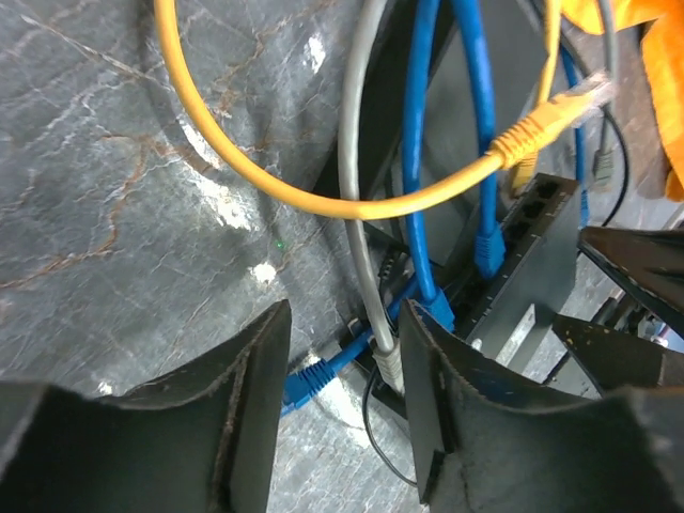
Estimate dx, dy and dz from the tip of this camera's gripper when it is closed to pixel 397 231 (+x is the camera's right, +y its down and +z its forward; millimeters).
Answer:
(21, -29, 15)

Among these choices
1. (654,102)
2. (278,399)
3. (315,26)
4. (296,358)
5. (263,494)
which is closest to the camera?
(263,494)

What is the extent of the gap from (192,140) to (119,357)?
79 millimetres

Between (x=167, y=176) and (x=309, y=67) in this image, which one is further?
(x=309, y=67)

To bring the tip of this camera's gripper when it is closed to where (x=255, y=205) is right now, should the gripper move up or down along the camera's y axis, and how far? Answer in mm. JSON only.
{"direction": "up", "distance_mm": 39}

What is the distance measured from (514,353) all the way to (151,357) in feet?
0.63

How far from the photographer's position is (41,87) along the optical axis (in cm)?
11.4

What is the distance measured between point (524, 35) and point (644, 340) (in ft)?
0.68

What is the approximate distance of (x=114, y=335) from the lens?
14.2cm

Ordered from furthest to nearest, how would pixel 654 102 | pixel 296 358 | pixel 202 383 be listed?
1. pixel 654 102
2. pixel 296 358
3. pixel 202 383

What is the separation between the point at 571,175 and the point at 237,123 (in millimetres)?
255

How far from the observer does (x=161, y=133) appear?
135 millimetres

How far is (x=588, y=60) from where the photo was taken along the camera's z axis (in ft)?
0.92

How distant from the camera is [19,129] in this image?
0.11 metres

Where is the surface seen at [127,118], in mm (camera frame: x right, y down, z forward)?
(-68, -43, 129)

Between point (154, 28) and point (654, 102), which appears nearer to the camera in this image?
point (154, 28)

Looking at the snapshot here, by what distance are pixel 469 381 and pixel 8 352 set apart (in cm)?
13.3

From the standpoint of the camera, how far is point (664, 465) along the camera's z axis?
0.101 feet

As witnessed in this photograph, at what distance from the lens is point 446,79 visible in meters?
0.16

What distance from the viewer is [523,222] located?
0.22 meters

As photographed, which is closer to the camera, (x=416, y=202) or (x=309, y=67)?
(x=416, y=202)

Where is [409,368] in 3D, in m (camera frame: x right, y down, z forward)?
(0.018, 0.033, 0.125)

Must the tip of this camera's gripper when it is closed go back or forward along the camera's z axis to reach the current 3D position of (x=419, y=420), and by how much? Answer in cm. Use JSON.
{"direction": "back", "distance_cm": 4.0}

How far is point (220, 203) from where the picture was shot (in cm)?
15.3

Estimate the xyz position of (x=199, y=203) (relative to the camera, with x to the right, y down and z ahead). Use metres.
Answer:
(-0.053, -0.019, 0.148)

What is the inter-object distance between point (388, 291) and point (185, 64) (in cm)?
12.8

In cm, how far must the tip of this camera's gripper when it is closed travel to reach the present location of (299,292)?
4.0
